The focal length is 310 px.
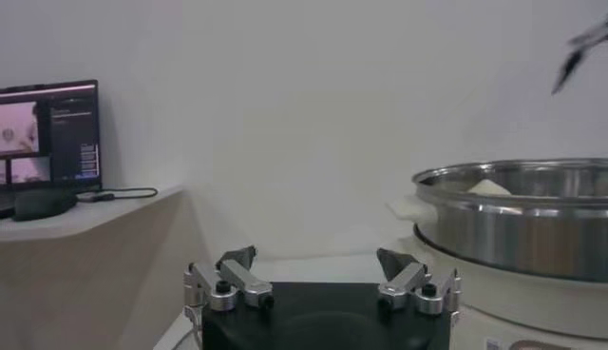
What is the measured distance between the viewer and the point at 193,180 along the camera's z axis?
0.762m

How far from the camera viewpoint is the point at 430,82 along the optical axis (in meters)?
0.692

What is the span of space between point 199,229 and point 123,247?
0.209 meters

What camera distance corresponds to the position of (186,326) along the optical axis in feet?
1.694

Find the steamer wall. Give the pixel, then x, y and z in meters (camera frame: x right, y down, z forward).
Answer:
[513,223], at (0.196, 0.045, 0.291)

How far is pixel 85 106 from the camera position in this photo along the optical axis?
739 millimetres

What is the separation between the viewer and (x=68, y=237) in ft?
2.620

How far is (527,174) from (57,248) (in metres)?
1.067

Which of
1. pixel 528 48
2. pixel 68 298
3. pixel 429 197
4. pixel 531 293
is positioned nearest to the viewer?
pixel 531 293

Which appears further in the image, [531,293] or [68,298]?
[68,298]

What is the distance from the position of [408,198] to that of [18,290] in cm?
103.7

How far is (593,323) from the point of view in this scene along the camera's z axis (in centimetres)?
27.5

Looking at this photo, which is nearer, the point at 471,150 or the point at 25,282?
the point at 471,150

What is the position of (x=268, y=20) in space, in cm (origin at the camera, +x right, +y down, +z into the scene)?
(-8.5, -35.4, 70.9)

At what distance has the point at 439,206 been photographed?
35.6 cm

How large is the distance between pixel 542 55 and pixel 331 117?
1.544 feet

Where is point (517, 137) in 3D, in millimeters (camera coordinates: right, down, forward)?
(469, -86, 686)

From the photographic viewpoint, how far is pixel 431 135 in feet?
2.310
